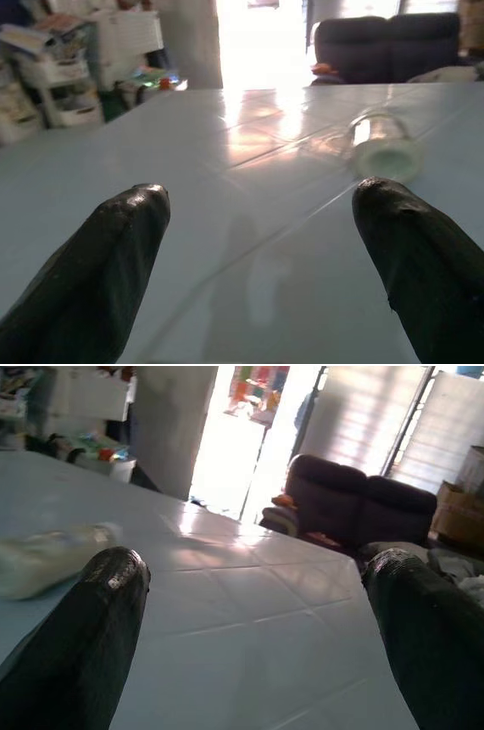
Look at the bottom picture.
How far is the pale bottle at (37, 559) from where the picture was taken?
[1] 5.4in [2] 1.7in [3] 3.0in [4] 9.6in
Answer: [4]
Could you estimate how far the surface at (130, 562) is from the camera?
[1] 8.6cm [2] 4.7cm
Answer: [1]
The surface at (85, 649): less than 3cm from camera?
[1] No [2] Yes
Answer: [1]
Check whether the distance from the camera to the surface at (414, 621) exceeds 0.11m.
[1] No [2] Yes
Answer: [1]
